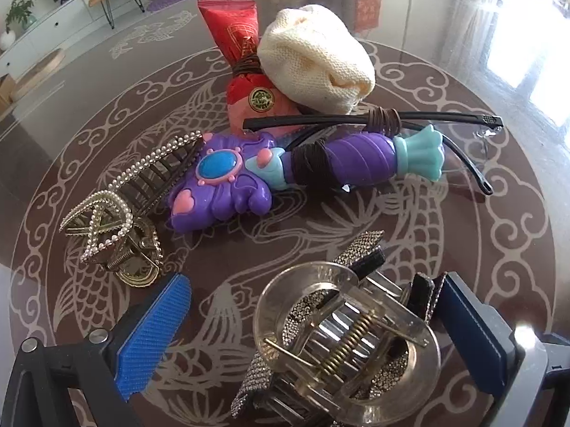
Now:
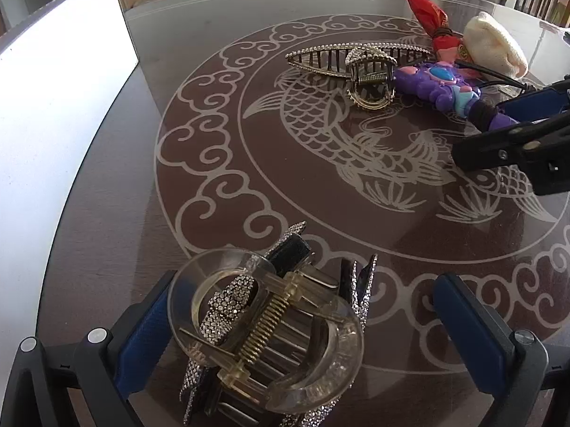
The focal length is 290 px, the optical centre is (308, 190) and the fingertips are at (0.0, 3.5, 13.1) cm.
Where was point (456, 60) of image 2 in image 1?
[246, 122]
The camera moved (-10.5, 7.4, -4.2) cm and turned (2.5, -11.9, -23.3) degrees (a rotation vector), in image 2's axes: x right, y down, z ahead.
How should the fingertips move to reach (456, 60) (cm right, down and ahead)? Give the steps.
In image 1: (246, 122)
Lens distortion: too large to triangulate
Depth by eye ≈ 20.0 cm
Right of the camera ≈ 12.3 cm
Down from the camera ≈ -10.7 cm
Offset = (right, down, depth) − fingertips = (12.3, -10.7, 20.0) − (0.0, 3.5, 13.1) = (12.3, -14.2, 6.9) cm
Would the fingertips close on that exact spot? no
